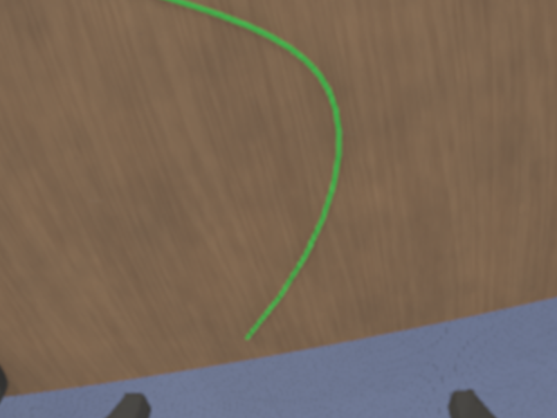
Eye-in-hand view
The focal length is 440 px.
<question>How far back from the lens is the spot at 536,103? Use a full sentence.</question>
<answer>In camera coordinates, the spot at 536,103 has a depth of 9.2 inches.</answer>
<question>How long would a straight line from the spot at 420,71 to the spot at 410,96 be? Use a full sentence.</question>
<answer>Measured point to point, the spot at 420,71 and the spot at 410,96 are 0.6 inches apart.</answer>
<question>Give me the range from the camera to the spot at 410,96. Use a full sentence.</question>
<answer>From the viewpoint of this photo, the spot at 410,96 is 9.4 inches away.</answer>
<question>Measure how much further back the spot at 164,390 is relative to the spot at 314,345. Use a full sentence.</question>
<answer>The distance from the camera to the spot at 164,390 exceeds that to the spot at 314,345 by 39.6 inches.</answer>
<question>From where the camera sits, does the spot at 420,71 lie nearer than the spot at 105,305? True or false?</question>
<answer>true</answer>
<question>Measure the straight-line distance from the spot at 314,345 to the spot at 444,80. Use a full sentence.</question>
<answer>The spot at 314,345 and the spot at 444,80 sit about 8.5 inches from each other.</answer>
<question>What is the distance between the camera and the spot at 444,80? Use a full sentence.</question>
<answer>Seen from the camera, the spot at 444,80 lies at a depth of 9.1 inches.</answer>
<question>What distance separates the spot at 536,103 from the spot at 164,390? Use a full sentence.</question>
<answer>Measured point to point, the spot at 536,103 and the spot at 164,390 are 54.9 inches apart.</answer>
